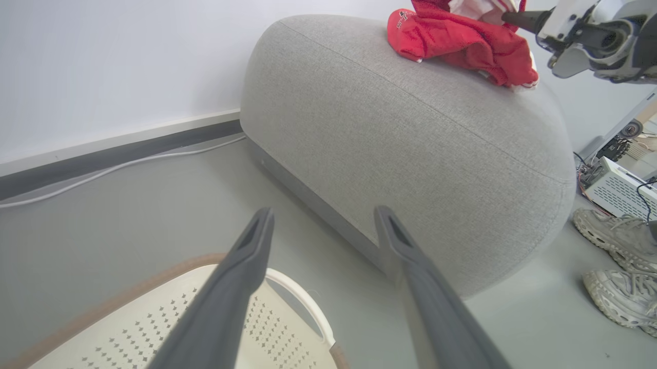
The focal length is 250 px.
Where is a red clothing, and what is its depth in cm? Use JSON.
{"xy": [462, 41], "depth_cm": 32.5}
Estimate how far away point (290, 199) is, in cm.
59.9
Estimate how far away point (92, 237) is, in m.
0.394
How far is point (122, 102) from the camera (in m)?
0.462
